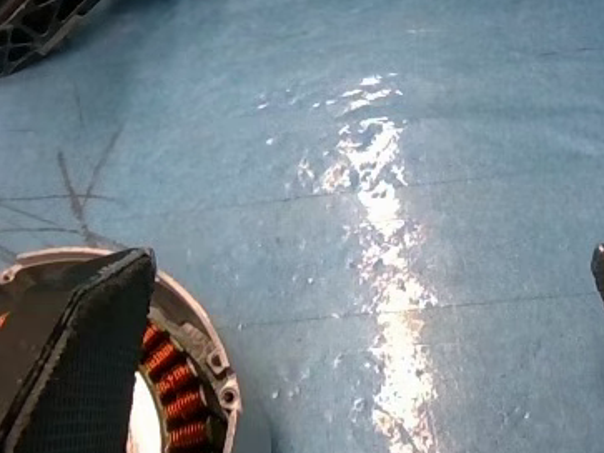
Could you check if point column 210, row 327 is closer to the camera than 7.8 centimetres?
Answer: no
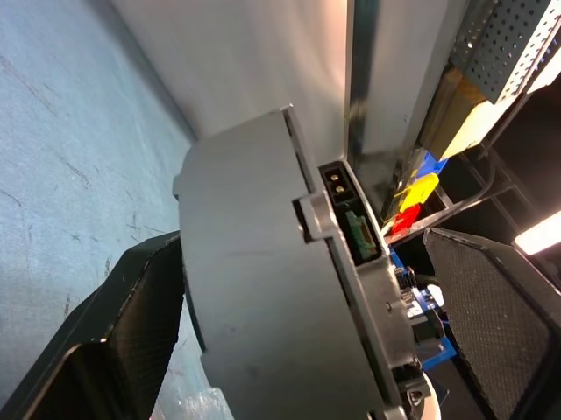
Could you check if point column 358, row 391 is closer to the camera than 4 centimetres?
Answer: no
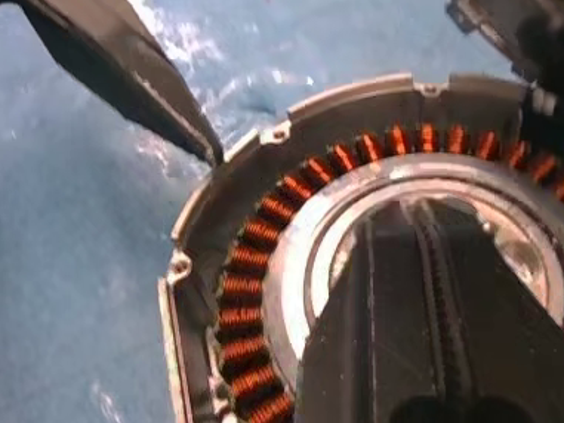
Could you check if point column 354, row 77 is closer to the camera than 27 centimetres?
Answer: yes
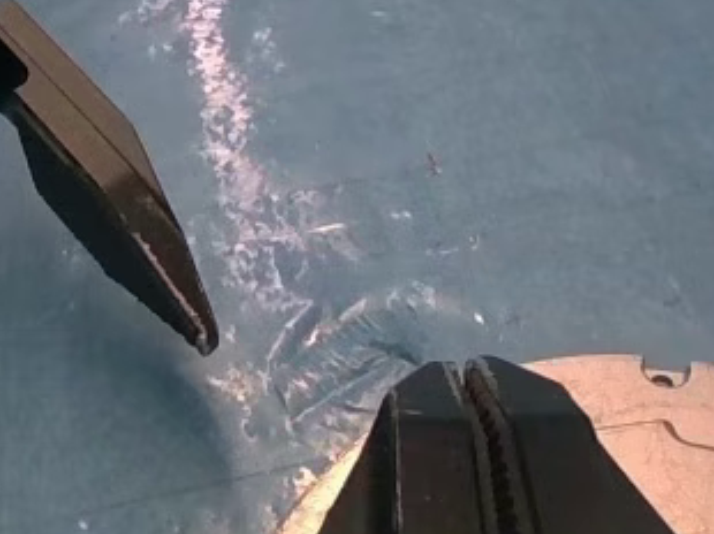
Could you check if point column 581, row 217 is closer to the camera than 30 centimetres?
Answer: yes
